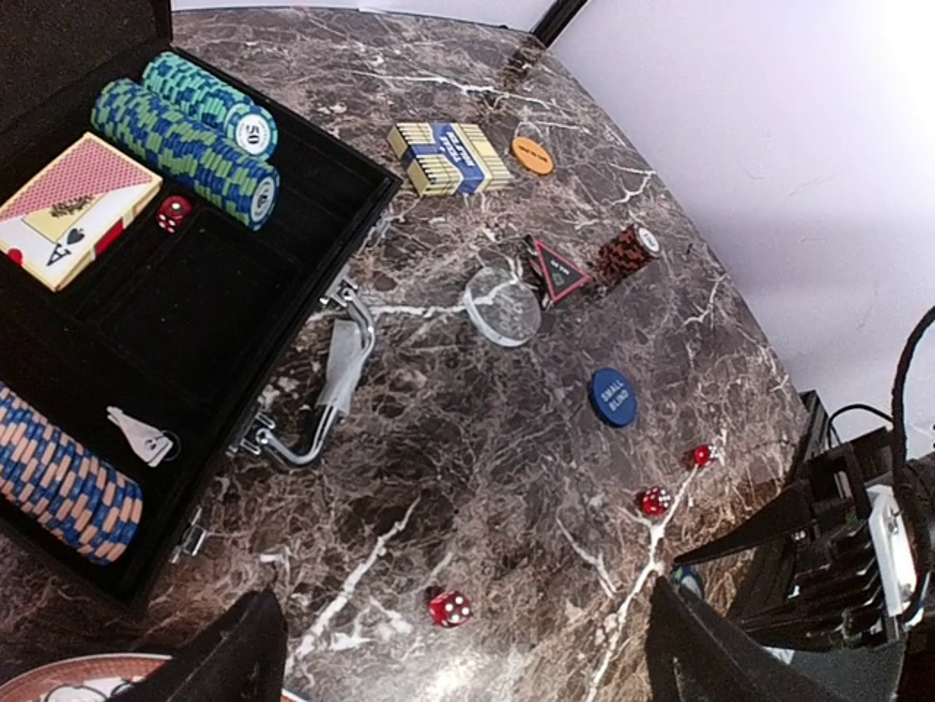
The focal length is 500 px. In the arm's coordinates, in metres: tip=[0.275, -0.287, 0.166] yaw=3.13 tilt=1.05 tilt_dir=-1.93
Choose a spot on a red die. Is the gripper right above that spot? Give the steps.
Red die: at (449, 610)
Where the gripper would land: (297, 612)
Offset right in the image: about 0.073 m
Offset up in the image: about 0.005 m
Image right, in the arm's axes = (cos(yaw), sin(yaw)) = (cos(3.13), sin(3.13)) = (-1.000, 0.012)
Image up, in the arm's axes = (-sin(yaw), cos(yaw)) = (-0.012, -1.000)
Move = offset right * image right + offset up * image up = 0.073 * (-1.000, 0.012) + 0.005 * (-0.012, -1.000) = (-0.073, -0.004) m
New position = tip + move = (0.275, -0.287) + (-0.073, -0.004) = (0.202, -0.291) m
Distance to move = sqrt((-0.073)^2 + (-0.004)^2) = 0.073 m
Lined up (within 0.02 m)? 0.073 >= 0.02, so no
